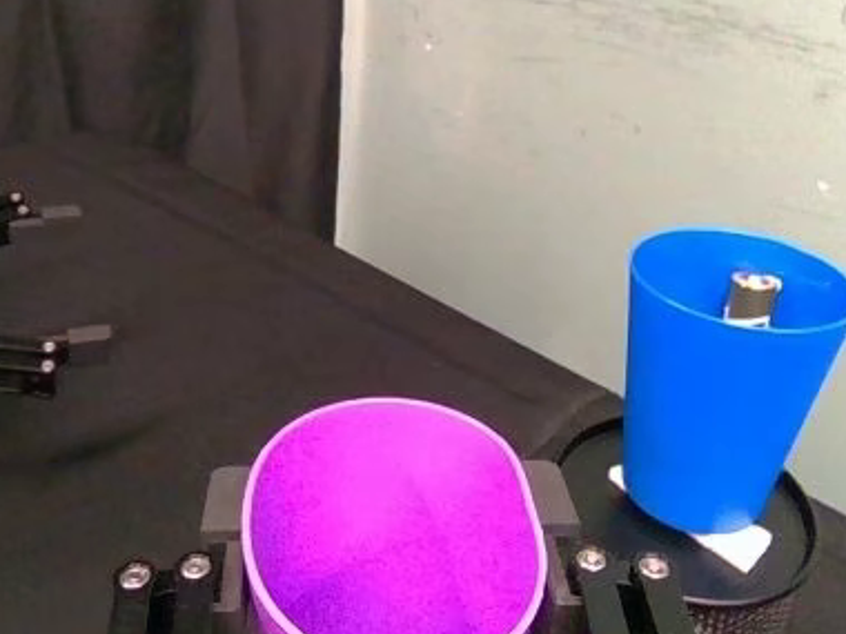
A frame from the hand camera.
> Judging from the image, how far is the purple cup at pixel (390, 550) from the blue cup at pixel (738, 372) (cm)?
12.5cm
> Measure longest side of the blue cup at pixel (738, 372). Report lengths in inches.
3.7in
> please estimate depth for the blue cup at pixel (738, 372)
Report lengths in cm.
23.8cm
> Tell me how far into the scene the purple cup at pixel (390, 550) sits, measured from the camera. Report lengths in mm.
168mm
